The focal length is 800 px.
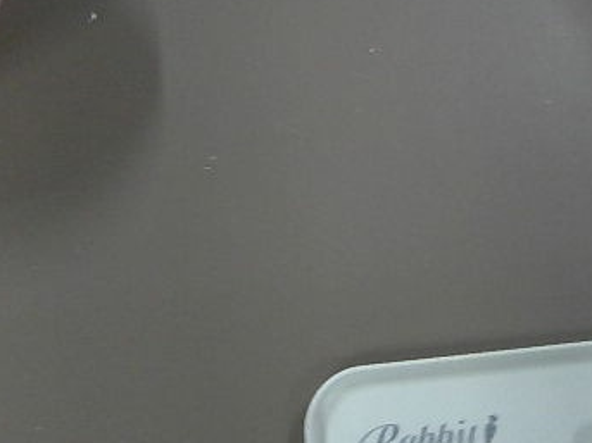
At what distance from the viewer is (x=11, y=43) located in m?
0.520

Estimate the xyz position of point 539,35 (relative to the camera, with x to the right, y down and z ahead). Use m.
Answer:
(0.168, -0.129, 0.542)

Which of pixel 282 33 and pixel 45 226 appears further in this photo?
pixel 282 33

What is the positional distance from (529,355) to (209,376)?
0.638 feet

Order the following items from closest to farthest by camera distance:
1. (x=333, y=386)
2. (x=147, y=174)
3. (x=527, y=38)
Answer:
(x=333, y=386)
(x=147, y=174)
(x=527, y=38)

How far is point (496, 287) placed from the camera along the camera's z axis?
0.499 meters

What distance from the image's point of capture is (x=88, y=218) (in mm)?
497

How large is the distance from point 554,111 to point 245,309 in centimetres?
24.5

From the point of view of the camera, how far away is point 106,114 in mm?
512

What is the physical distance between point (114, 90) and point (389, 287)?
21.2 centimetres

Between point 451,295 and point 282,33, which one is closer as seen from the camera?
point 451,295

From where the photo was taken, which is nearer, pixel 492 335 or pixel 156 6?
pixel 492 335

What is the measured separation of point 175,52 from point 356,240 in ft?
0.552

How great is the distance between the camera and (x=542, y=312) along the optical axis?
497 millimetres

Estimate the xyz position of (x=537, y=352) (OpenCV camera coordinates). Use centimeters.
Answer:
(15.0, 8.2, 48.8)

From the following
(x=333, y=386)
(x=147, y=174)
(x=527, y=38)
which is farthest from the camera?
(x=527, y=38)

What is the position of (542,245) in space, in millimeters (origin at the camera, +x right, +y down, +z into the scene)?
(159, 16, 507)

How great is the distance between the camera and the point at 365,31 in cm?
53.5

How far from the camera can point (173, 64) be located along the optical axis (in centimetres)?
52.3

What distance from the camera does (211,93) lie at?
0.519m

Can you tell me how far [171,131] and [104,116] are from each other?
0.042 metres

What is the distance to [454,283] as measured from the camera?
499mm

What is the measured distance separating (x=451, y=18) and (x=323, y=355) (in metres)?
0.245
